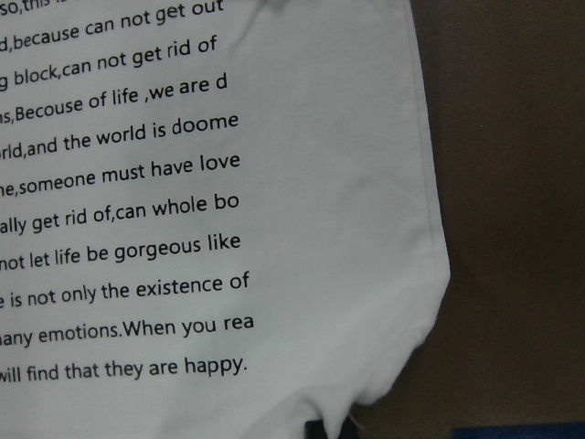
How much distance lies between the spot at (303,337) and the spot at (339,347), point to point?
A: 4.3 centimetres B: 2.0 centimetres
B
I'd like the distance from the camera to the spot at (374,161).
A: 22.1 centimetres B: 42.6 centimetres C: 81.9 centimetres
A
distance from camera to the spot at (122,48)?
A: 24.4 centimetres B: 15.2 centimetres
A
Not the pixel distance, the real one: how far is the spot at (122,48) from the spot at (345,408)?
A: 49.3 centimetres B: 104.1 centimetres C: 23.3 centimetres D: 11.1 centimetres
C
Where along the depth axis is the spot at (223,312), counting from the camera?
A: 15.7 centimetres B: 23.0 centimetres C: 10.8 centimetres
B
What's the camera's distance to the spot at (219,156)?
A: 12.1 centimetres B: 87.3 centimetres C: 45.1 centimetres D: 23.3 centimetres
D
